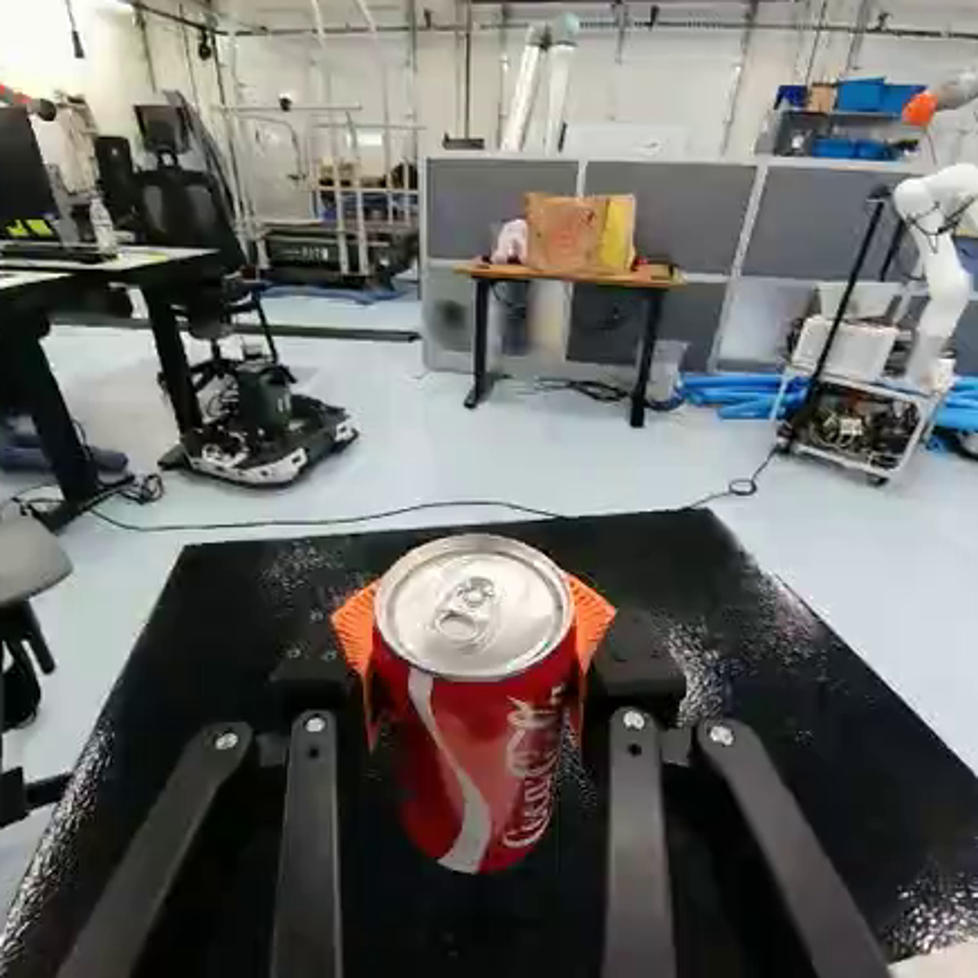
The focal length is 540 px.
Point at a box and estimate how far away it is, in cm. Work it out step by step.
Location: (579, 234)
Opposite edges: (530, 233), (633, 233)
Size in pixels = 633 - 530 = 103 px
Physical size ~ 42.3 cm
Distance = focal length * physical size / size in pixels = 540 * 42.3 / 103 = 221.8 cm
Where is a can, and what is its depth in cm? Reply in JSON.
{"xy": [476, 647], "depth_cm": 12.7}
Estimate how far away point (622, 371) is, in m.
3.13
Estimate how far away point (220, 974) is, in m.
0.20
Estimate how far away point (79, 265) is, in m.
1.71
